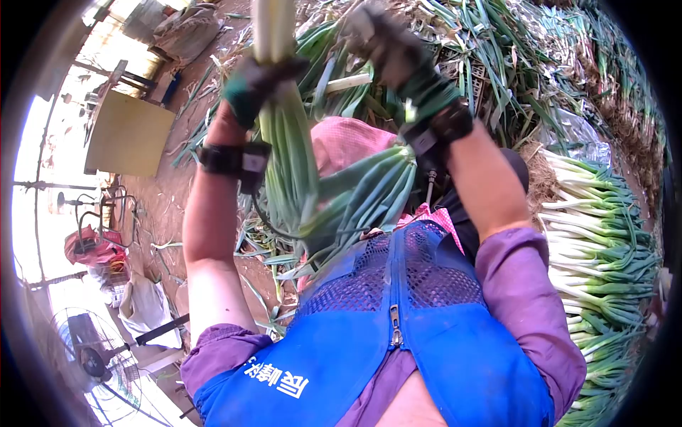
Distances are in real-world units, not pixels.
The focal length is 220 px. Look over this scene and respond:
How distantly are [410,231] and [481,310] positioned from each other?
227 mm

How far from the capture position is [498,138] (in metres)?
0.76

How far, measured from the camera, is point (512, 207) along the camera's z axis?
0.739 feet

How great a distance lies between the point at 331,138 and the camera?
43.1cm

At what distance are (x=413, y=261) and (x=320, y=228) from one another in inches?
7.97

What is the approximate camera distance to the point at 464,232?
433mm

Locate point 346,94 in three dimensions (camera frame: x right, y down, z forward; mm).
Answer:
(3, -366, 572)

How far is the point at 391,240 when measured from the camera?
372mm

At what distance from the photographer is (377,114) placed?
625 millimetres

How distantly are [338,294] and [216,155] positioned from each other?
0.22m

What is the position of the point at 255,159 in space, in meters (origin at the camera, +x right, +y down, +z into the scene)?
(-0.111, -0.073, 0.248)

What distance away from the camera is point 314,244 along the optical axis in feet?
1.35

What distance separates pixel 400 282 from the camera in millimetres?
223

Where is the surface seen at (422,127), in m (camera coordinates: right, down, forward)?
(0.088, -0.105, 0.223)

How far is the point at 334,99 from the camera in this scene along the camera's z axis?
0.58 meters

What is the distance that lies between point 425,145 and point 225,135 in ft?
0.79

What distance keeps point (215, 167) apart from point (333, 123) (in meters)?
0.29
